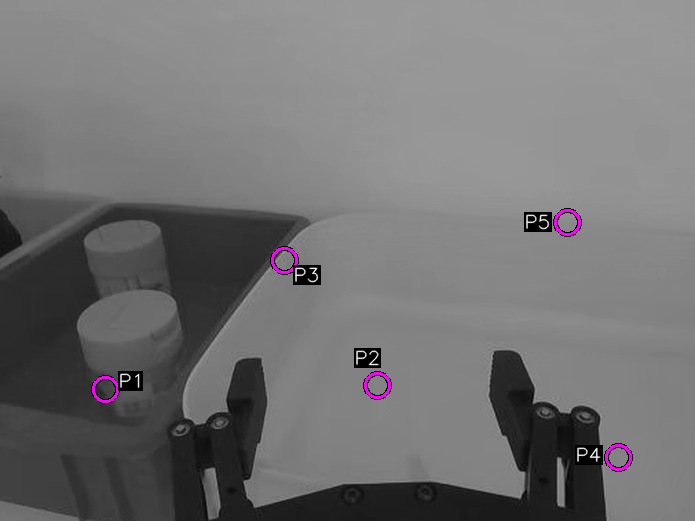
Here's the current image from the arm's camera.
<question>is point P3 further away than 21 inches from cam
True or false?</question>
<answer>false</answer>
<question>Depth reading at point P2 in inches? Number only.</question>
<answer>13.9</answer>
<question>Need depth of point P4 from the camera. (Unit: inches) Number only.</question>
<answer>11.7</answer>
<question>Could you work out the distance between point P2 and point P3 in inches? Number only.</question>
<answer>4.0</answer>
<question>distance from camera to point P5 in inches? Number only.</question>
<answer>15.0</answer>
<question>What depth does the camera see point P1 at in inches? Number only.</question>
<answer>10.9</answer>
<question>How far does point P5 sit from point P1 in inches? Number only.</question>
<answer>12.3</answer>
